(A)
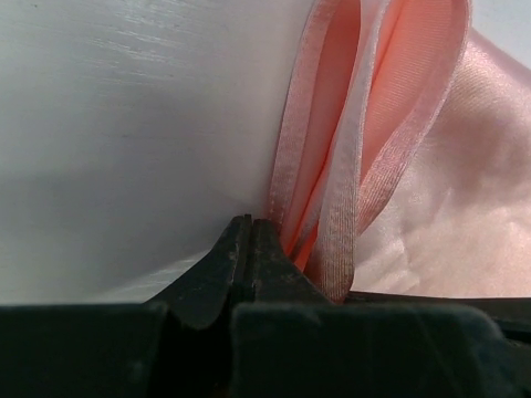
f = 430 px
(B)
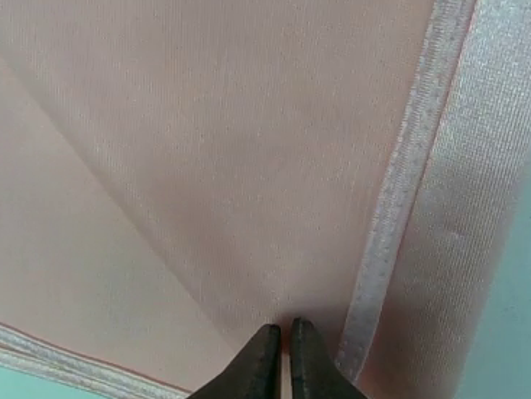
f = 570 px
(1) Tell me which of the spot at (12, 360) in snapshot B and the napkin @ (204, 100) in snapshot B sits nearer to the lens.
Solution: the napkin @ (204, 100) in snapshot B
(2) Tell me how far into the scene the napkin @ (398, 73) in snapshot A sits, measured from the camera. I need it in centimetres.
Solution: approximately 14.2cm
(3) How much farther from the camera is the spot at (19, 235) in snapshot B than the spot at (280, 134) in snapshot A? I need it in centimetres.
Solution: 3.5cm
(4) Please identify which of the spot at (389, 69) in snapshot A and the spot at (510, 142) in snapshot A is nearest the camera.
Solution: the spot at (389, 69) in snapshot A
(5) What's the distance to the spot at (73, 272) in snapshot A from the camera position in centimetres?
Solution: approximately 12.4cm
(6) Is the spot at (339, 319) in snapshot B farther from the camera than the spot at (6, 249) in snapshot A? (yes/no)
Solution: yes
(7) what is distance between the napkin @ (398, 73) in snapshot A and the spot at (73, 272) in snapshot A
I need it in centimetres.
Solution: approximately 11.9cm
